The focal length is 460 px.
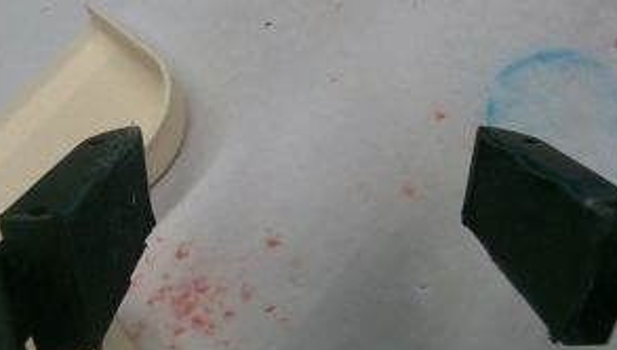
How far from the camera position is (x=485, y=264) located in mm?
129

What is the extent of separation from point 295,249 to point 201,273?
33mm

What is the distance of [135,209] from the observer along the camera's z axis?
98 millimetres

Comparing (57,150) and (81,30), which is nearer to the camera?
(57,150)

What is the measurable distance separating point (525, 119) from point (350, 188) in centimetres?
5.8

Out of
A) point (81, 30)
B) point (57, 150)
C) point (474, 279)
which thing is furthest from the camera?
point (81, 30)

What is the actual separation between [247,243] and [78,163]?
0.234ft

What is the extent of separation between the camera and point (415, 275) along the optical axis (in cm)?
13.2

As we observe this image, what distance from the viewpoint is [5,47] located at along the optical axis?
9.28 inches

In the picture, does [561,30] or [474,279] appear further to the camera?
[561,30]

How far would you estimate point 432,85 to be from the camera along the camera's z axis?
6.29 inches

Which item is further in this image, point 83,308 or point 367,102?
point 367,102

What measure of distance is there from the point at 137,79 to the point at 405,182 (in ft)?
0.40

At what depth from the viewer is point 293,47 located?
18.4 centimetres

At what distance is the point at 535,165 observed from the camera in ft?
0.28

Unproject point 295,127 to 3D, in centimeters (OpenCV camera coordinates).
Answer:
(-0.5, -1.7, 16.6)

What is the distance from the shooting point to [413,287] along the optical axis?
130 mm

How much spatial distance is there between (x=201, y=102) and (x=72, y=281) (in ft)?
0.40

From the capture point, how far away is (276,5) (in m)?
0.20

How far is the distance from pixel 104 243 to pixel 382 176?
0.09m

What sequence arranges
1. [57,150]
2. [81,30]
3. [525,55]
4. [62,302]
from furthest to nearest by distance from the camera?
[81,30], [57,150], [525,55], [62,302]

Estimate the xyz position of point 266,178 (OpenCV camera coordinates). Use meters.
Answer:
(-0.015, 0.001, 0.159)

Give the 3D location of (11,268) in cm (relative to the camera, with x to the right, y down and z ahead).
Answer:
(-4.8, 1.5, 7.0)
